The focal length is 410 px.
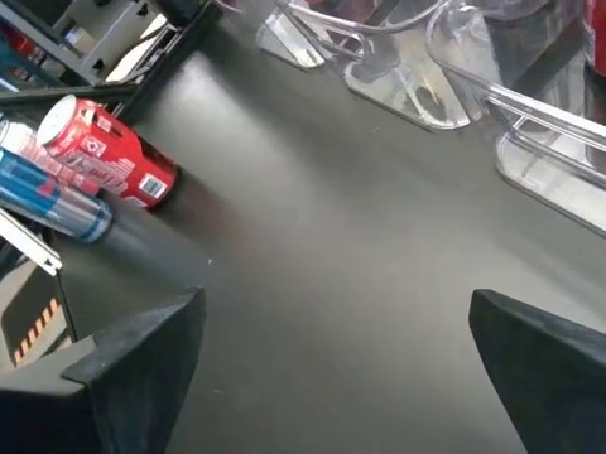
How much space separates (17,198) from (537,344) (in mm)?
475

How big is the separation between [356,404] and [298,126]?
24.7 cm

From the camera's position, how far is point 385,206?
293mm

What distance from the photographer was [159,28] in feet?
2.056

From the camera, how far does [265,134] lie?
0.405m

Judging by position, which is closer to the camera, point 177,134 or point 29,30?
point 177,134

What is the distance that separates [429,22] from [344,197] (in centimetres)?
14.5

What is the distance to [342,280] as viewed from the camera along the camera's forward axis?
0.939 ft

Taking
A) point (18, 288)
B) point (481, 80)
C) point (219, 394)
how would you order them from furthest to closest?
point (18, 288)
point (219, 394)
point (481, 80)

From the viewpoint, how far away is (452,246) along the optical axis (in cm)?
25.4

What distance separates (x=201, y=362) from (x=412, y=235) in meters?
0.192

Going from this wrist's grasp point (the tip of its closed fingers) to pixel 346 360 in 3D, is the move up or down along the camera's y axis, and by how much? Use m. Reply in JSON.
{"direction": "down", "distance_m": 0.066}

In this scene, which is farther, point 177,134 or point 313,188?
point 177,134

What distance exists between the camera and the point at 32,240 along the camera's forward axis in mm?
515

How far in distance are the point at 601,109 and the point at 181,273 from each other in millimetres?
343

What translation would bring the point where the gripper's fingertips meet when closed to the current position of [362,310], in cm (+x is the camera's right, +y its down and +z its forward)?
(3.0, 3.6, 15.9)

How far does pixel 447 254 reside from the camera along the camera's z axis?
25.4 centimetres

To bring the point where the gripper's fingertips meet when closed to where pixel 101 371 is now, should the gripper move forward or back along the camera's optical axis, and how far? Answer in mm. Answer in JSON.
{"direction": "back", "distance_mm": 49}

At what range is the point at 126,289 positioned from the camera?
0.417 m

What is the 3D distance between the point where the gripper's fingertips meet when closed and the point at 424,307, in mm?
156

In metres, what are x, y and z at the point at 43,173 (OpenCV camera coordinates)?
(-0.275, -0.057, 0.426)

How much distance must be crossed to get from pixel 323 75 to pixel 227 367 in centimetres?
28.1

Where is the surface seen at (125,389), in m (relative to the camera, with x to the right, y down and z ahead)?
(-0.029, 0.027, 0.066)

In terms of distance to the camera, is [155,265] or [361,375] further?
[155,265]

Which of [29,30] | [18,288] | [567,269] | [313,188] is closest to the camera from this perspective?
[567,269]

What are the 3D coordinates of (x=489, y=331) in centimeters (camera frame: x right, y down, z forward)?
(4.5, 2.5, 9.7)

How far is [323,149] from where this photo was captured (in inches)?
13.85
